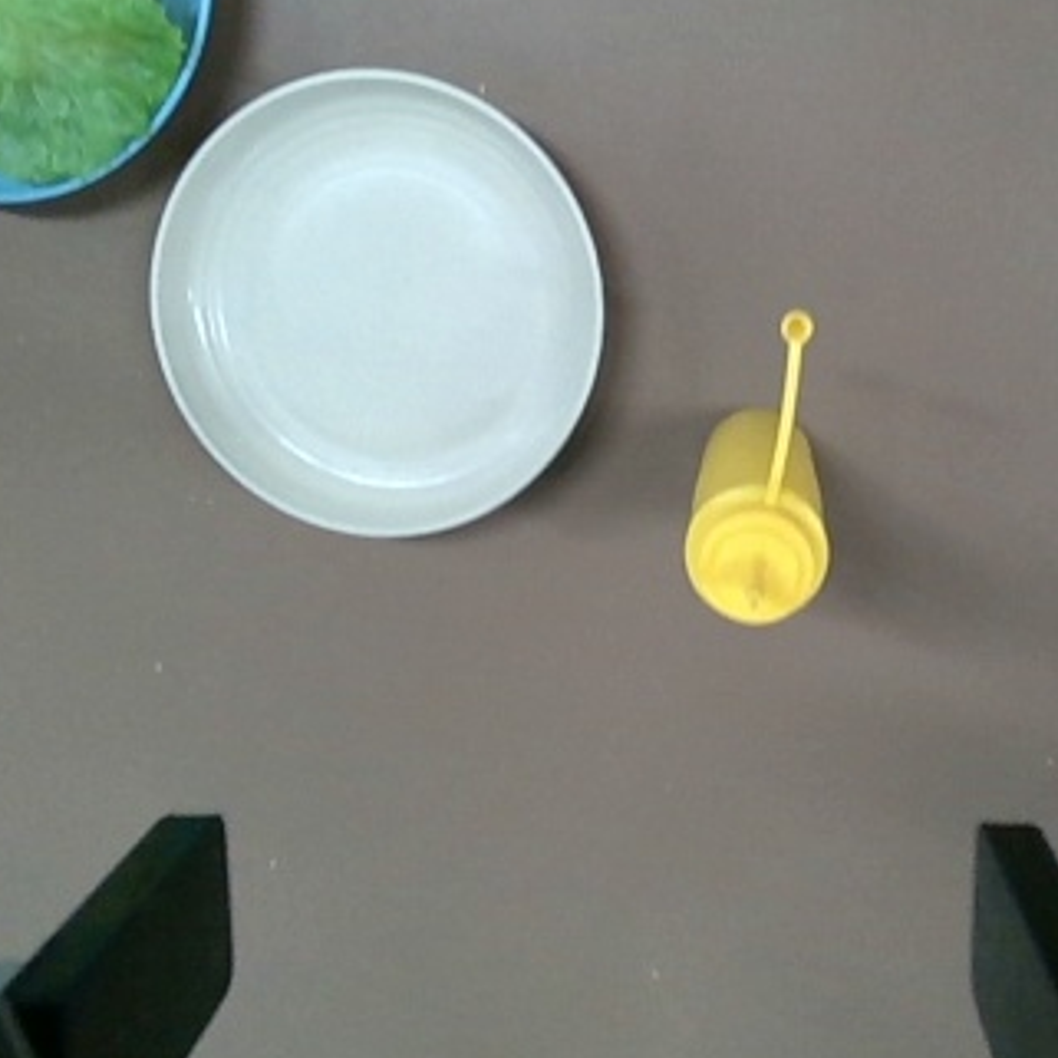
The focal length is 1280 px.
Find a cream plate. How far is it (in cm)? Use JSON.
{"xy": [377, 268], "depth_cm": 55.8}
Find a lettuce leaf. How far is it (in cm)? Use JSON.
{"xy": [54, 51], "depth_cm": 52.4}
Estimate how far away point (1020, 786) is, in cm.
57.6
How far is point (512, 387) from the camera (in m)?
0.559
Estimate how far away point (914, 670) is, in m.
0.572
